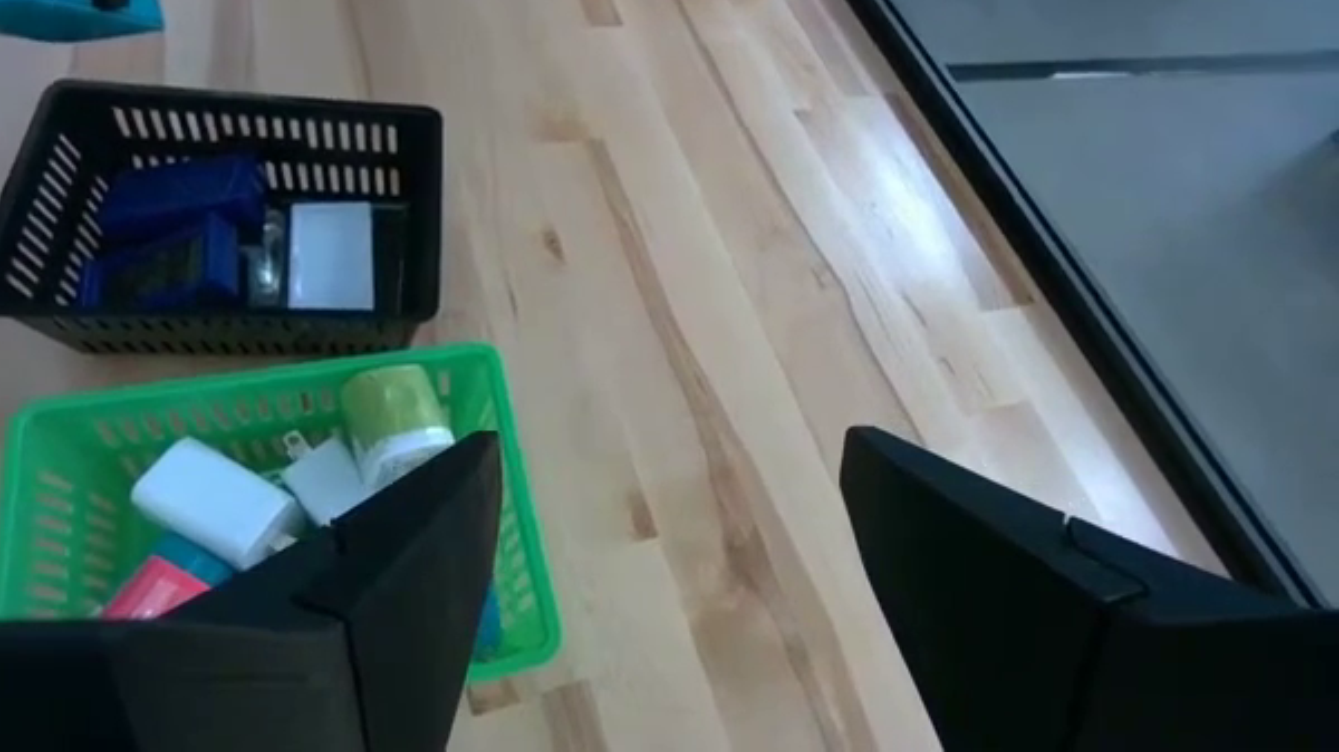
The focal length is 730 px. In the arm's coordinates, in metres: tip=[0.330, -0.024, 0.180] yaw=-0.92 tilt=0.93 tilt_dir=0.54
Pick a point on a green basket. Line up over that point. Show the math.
Green basket: pixel (85, 440)
Where the gripper would land: (573, 670)
Error right in the image: about -0.169 m
Error up in the image: about 0.058 m
Image right, in the arm's axes = (cos(yaw), sin(yaw)) = (cos(-0.92), sin(-0.92)) = (0.606, -0.796)
Image up, in the arm's axes = (-sin(yaw), cos(yaw)) = (0.796, 0.606)
Move = error right * image right + error up * image up = -0.169 * (0.606, -0.796) + 0.058 * (0.796, 0.606) = (-0.056, 0.170) m
Goal = tip + move = (0.330, -0.024) + (-0.056, 0.170) = (0.274, 0.146) m
Length of the move = sqrt((-0.056)^2 + 0.170^2) = 0.179 m
Lined up before the move (within 0.02 m)? 0.179 >= 0.02, so no
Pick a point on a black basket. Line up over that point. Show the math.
Black basket: pixel (344, 150)
Where the gripper would land: (573, 670)
Error right in the image: about -0.118 m
Error up in the image: about 0.212 m
Image right, in the arm's axes = (cos(yaw), sin(yaw)) = (cos(-0.92), sin(-0.92)) = (0.606, -0.796)
Image up, in the arm's axes = (-sin(yaw), cos(yaw)) = (0.796, 0.606)
Move = error right * image right + error up * image up = -0.118 * (0.606, -0.796) + 0.212 * (0.796, 0.606) = (0.097, 0.222) m
Goal = tip + move = (0.330, -0.024) + (0.097, 0.222) = (0.427, 0.198) m
Length of the move = sqrt(0.097^2 + 0.222^2) = 0.242 m
Lined up before the move (within 0.02 m)? 0.242 >= 0.02, so no
